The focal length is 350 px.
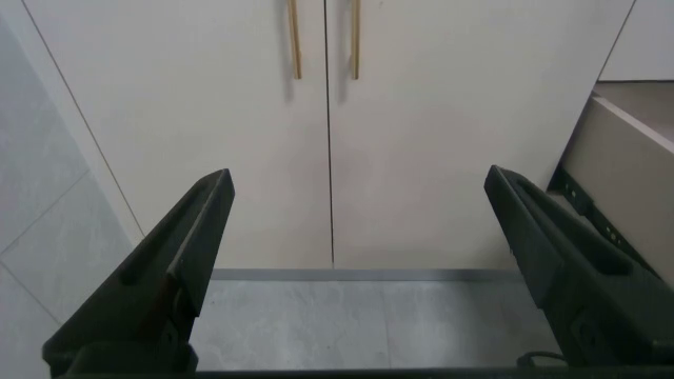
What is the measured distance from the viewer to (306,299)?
830 mm

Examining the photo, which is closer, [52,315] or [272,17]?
[272,17]

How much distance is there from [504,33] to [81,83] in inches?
24.43

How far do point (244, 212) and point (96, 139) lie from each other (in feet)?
0.911

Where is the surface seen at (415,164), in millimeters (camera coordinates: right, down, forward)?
(143, -48, 598)

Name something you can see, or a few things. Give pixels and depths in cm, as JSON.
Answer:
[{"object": "grey floor tiles", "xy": [315, 315], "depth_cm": 80.0}]

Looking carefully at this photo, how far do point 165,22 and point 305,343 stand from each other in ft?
2.140

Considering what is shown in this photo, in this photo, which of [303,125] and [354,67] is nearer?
[354,67]

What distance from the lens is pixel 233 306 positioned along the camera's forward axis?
0.822m

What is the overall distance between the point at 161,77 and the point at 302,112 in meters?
0.215

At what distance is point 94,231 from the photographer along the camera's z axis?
24.51 inches

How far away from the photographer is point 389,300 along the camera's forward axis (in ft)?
2.703

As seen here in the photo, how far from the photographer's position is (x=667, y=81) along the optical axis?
0.516 meters

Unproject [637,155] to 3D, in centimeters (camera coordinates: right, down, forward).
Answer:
(40.6, -4.9, 45.1)

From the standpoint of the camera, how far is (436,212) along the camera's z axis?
666 mm

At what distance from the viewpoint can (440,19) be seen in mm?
452

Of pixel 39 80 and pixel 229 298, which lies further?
pixel 229 298

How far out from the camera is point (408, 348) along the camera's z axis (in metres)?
0.737
